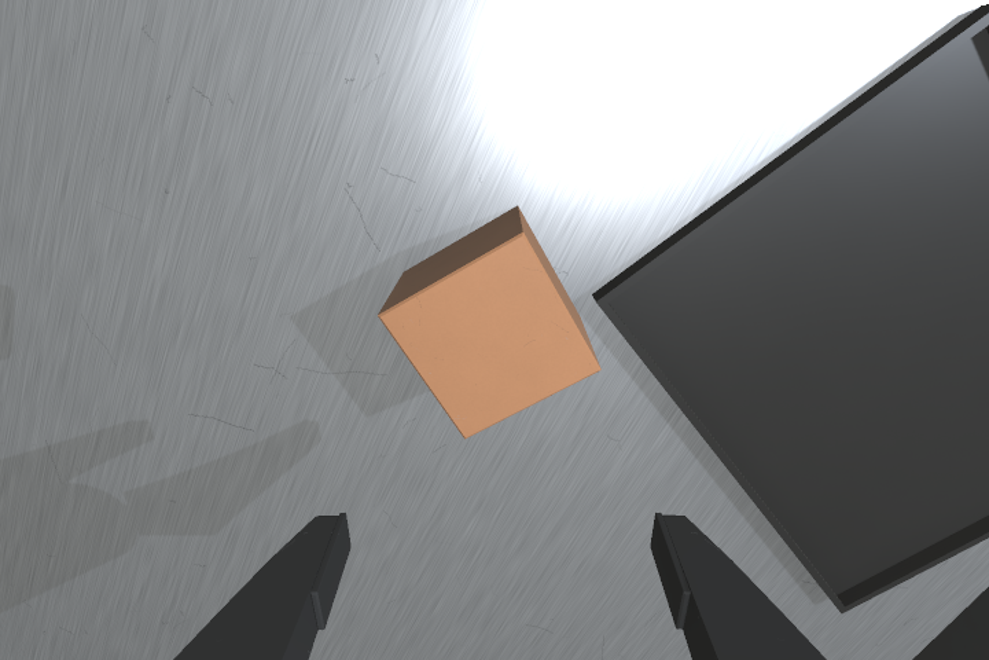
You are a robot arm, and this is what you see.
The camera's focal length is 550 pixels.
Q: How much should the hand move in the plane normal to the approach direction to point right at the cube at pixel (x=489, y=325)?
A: 0.4 centimetres left / 1.3 centimetres up
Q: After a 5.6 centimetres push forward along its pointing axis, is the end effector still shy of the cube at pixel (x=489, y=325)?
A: yes
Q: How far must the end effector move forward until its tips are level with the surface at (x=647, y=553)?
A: 12.4 centimetres
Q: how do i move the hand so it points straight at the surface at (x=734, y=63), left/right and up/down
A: 8.7 centimetres right / 9.2 centimetres up
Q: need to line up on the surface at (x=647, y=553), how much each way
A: 7.6 centimetres right / 13.9 centimetres down
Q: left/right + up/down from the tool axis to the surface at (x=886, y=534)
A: 19.7 centimetres right / 12.5 centimetres down
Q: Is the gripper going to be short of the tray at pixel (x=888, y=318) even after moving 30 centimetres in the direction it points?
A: no
